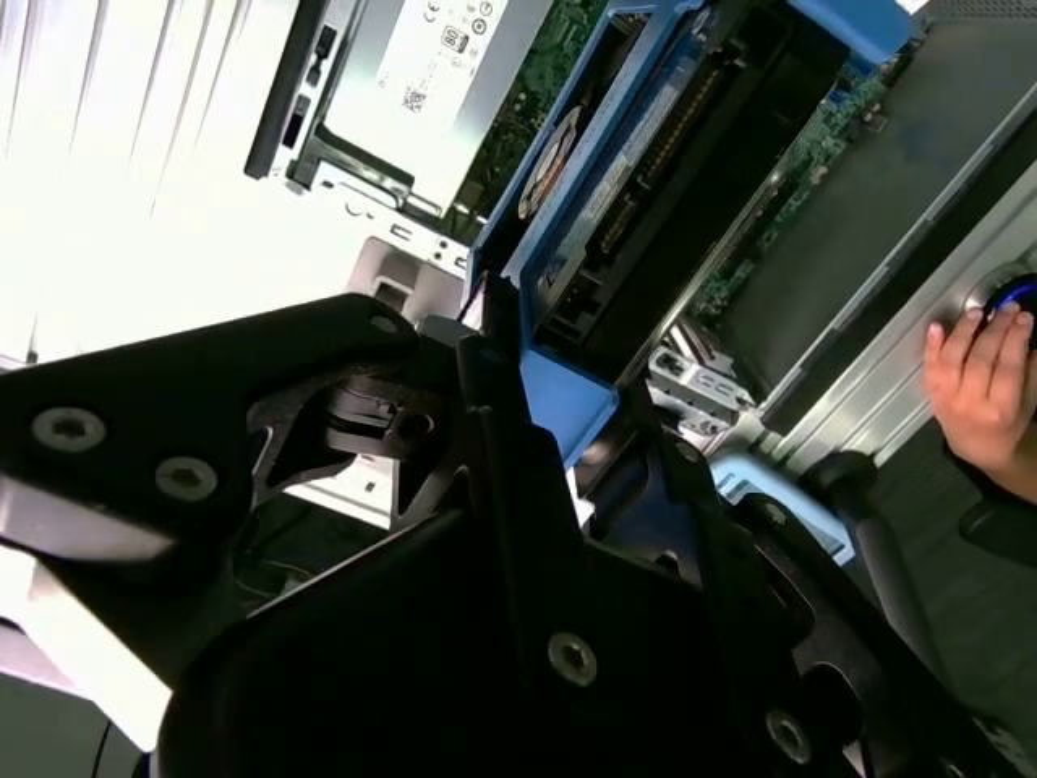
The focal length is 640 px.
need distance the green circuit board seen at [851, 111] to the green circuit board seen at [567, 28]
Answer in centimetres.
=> I get 21.5 centimetres.
